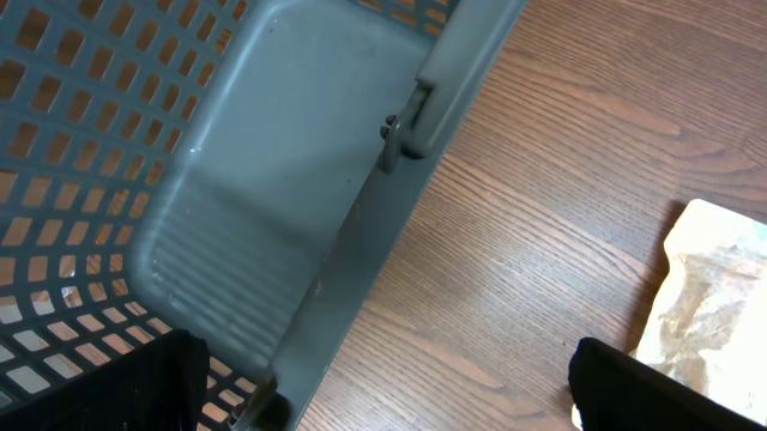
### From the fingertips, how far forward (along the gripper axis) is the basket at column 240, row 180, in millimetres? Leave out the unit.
298

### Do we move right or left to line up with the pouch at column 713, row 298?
right

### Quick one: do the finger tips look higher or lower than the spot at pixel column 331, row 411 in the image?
Higher.

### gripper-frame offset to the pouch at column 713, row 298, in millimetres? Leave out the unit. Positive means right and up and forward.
258, -118, 173

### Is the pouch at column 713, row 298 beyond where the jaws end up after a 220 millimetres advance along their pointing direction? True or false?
False.

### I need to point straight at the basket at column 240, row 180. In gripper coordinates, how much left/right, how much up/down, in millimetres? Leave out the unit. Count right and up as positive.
-146, -67

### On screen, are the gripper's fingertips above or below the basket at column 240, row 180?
Below.

